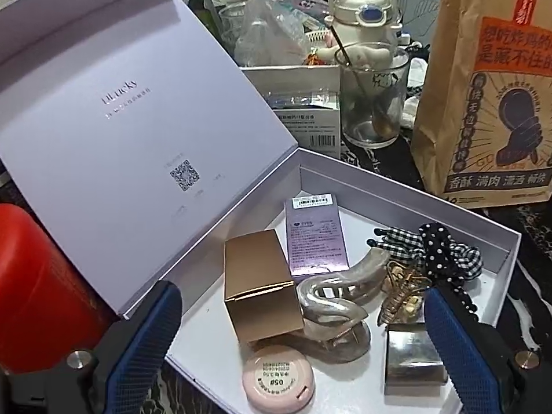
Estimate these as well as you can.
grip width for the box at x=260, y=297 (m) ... 0.04
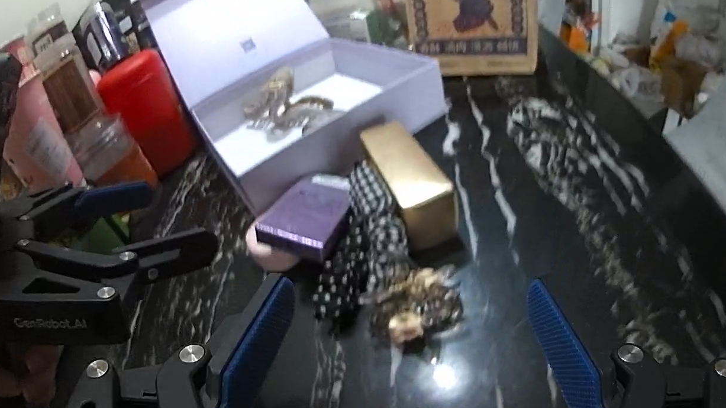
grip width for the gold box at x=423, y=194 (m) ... 0.04
